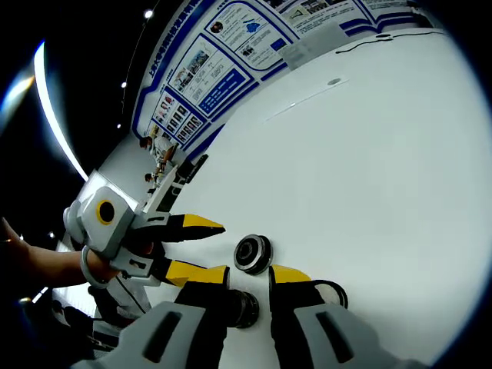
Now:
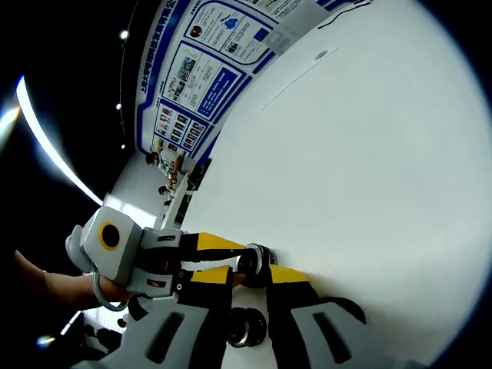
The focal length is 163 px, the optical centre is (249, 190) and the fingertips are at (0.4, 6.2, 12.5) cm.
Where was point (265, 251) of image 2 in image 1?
[264, 241]
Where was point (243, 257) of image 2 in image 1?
[243, 245]
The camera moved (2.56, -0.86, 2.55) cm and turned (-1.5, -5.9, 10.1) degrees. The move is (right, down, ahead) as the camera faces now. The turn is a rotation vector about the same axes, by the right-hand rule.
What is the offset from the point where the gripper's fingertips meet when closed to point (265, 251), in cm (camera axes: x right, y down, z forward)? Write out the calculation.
Match in image 1: (264, 241)
Lens distortion: small
With the camera's turn undone = (264, 241) rotated by (1.5, 5.9, -10.1) degrees = (289, 232)
Disparity in x = 289 - 265 = 24 px
Pixels from centre = 289 - 249 = 40 px
Depth = (focal length * move right - pixels from centre * move ahead) / disparity = (163 * 2.56 - 40 * 2.55) / 24 = (417.28 - 102) / 24 = 315.28 / 24 = 13.1 cm
Right of the camera ≈ 1.4 cm
Down from the camera ≈ 5.2 cm
Offset = (right, down, depth) - fingertips = (1.4, 5.2, 13.1) - (0.4, 6.2, 12.5) = (1.0, -1.0, 0.6) cm
Between the fingers? maybe
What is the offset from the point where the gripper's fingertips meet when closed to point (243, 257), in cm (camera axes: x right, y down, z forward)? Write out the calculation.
Match in image 1: (243, 245)
Lens distortion: small
With the camera's turn undone = (243, 245) rotated by (1.5, 5.9, -10.1) degrees = (269, 239)
Disparity in x = 269 - 243 = 26 px
Pixels from centre = 269 - 249 = 20 px
Depth = (focal length * move right - pixels from centre * move ahead) / disparity = (163 * 2.56 - 20 * 2.55) / 26 = (417.28 - 51) / 26 = 366.28 / 26 = 14.1 cm
Right of the camera ≈ -0.5 cm
Down from the camera ≈ 6.1 cm
Offset = (right, down, depth) - fingertips = (-0.5, 6.1, 14.1) - (0.4, 6.2, 12.5) = (-0.9, -0.1, 1.6) cm
Between the fingers? no
